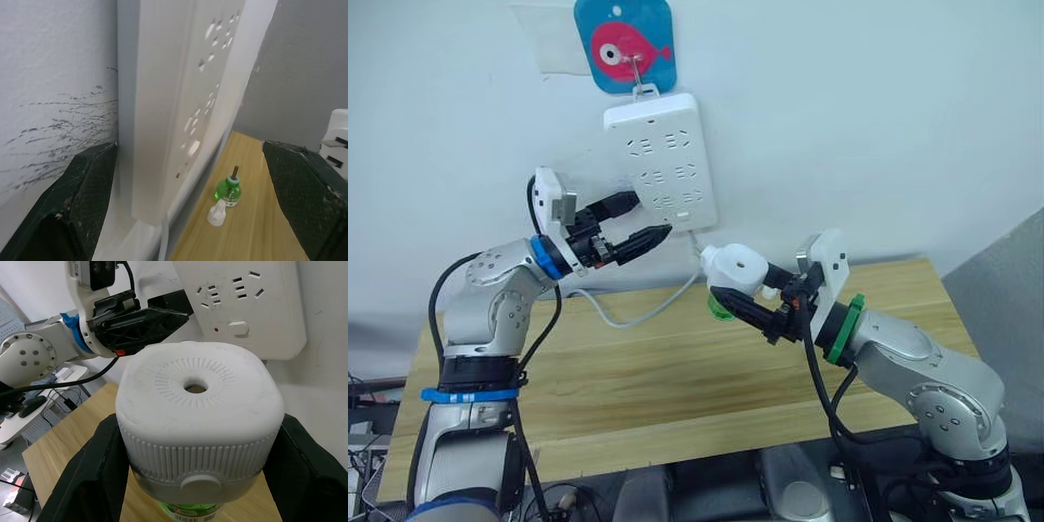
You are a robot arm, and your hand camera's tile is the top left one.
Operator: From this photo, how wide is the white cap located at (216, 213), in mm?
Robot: 24 millimetres
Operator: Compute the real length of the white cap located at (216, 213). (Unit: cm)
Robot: 3.9 centimetres
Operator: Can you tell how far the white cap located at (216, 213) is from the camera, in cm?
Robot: 32.0 centimetres
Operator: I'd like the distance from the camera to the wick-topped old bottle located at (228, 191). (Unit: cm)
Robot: 35.7 centimetres
